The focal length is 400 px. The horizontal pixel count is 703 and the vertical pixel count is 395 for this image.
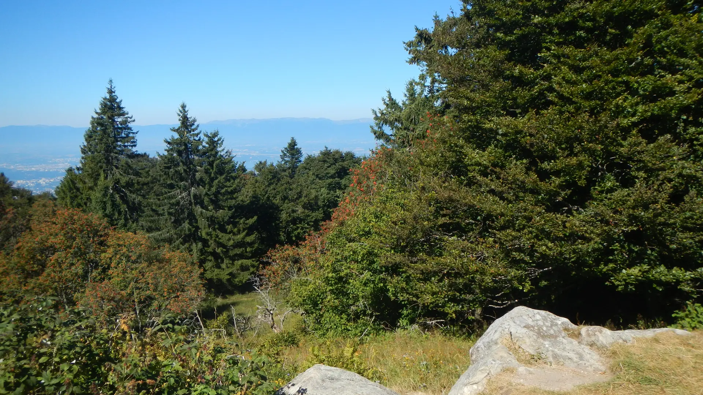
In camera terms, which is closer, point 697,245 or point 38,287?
point 697,245

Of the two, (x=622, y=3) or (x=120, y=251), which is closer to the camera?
(x=622, y=3)

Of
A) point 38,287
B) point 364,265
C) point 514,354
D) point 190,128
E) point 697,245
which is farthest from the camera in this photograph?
point 190,128

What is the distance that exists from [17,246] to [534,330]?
893 inches

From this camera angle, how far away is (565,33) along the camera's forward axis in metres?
9.93

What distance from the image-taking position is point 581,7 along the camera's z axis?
30.6ft

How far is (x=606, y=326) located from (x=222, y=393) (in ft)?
27.9

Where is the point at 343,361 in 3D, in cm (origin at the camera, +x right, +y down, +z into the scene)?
(-12, 245, 591)

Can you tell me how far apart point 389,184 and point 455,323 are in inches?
221

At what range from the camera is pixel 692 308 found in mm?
6758

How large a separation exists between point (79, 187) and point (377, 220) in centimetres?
2969

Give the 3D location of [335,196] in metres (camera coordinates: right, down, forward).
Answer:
(-1.64, -0.09, 40.69)

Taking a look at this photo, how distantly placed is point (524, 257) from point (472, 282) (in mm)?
1314

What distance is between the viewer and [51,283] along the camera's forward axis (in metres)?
17.3

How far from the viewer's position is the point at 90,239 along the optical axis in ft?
64.3

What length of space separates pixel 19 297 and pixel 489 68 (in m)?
10.9

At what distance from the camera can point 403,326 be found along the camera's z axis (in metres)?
11.3

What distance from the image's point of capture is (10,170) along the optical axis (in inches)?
2638

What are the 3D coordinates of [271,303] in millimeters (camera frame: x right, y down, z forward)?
(-3595, 4785, 17859)

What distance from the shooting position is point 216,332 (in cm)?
891

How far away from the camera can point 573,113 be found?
340 inches

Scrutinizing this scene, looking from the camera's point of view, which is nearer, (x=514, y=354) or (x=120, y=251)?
(x=514, y=354)

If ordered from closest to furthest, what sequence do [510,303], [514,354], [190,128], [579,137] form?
[514,354] → [579,137] → [510,303] → [190,128]
